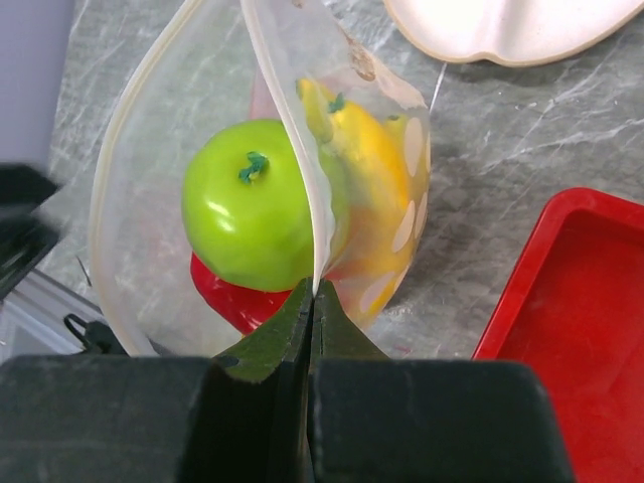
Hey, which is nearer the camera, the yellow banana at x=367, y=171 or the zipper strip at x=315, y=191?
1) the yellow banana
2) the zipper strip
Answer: 2
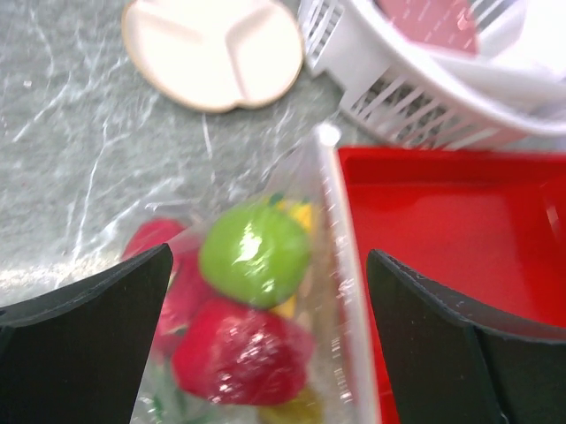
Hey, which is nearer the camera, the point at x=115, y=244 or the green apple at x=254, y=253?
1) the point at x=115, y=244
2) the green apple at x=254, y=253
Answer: 2
